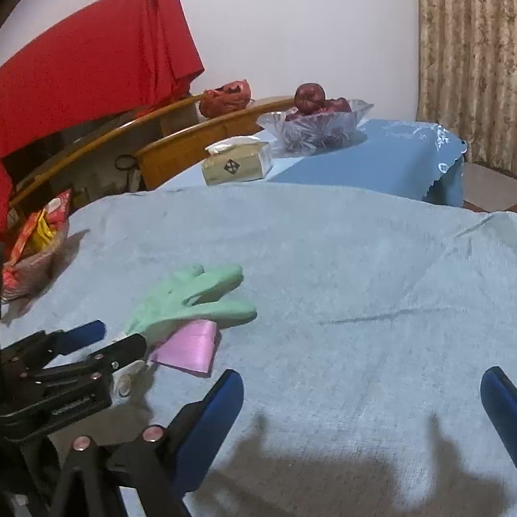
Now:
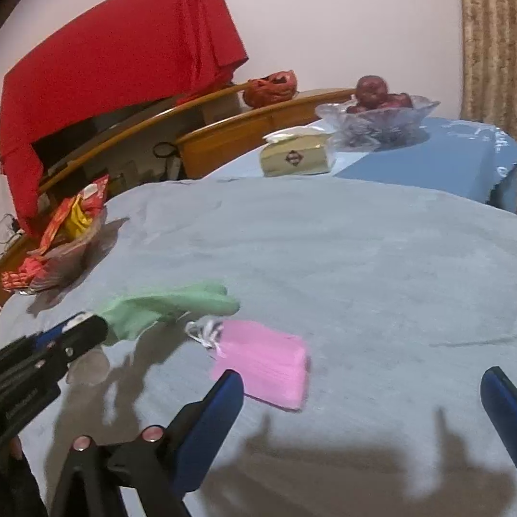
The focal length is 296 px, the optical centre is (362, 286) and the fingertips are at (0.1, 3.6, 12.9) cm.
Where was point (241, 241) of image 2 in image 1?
[181, 245]
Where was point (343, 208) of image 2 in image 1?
[269, 210]
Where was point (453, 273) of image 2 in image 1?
[355, 262]
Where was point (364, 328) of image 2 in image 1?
[282, 318]
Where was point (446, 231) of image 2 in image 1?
[358, 224]
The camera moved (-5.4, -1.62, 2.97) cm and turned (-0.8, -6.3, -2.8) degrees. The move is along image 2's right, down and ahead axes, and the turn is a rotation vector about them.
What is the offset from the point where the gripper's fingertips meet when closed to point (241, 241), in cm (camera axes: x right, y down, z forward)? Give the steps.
In image 1: (181, 245)
Lens distortion: too large to triangulate
Depth ≈ 32.4 cm
Right of the camera ≈ -14.1 cm
Down from the camera ≈ -5.2 cm
From the fingertips = (right, down, depth) - fingertips = (-14.1, -5.2, 32.4) - (0.1, 3.6, 12.9) = (-14.2, -8.8, 19.5) cm
Between the fingers? no
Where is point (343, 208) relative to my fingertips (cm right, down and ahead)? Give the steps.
In image 1: (269, 210)
Lens distortion: too large to triangulate
Depth ≈ 35.0 cm
Right of the camera ≈ -2.2 cm
Down from the camera ≈ -9.4 cm
From the fingertips = (right, down, depth) - fingertips = (-2.2, -9.4, 35.0) - (0.1, 3.6, 12.9) = (-2.3, -13.0, 22.1) cm
Between the fingers? no
